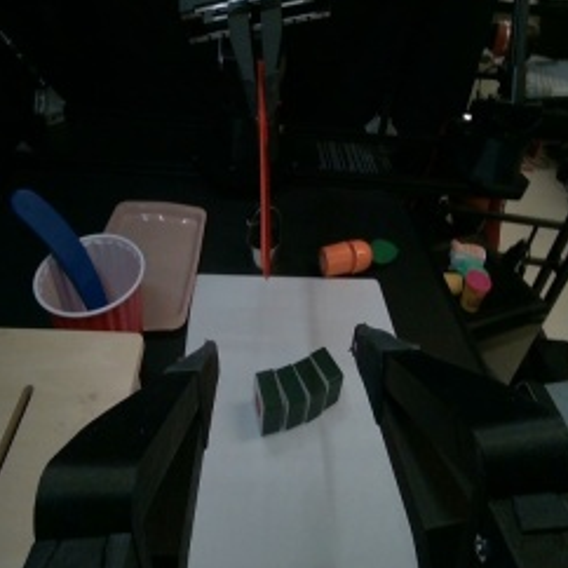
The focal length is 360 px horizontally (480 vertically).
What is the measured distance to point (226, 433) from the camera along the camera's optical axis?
1.282 feet

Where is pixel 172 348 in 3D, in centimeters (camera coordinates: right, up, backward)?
(-14.0, -6.1, -45.1)

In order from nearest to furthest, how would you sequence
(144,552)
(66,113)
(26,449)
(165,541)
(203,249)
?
(144,552), (165,541), (26,449), (203,249), (66,113)

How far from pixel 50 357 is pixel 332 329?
0.329m

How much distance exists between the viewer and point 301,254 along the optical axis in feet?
1.967

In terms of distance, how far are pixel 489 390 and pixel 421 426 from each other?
1.8 cm

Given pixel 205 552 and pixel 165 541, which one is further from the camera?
pixel 205 552

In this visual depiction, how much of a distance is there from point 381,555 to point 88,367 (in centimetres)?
28.9

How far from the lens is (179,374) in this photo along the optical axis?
0.363 feet

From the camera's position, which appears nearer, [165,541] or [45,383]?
[165,541]

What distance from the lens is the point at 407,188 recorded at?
751mm

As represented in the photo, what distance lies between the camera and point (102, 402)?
0.276 meters

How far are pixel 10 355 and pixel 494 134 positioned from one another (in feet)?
2.567

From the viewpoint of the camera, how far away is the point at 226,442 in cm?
38.4

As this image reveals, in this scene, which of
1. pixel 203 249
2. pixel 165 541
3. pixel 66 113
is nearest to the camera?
pixel 165 541

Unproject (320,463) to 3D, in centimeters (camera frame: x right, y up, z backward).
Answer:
(3.8, -14.2, -37.8)

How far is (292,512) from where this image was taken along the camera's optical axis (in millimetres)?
344

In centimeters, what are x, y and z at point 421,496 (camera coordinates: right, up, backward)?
(4.0, -4.7, -10.5)

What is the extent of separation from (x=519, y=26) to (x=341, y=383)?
0.717 m

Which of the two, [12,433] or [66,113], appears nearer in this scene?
[12,433]

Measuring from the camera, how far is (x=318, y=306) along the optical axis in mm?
523

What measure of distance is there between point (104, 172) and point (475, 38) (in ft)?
2.477

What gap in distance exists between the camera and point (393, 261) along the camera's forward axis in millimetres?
603
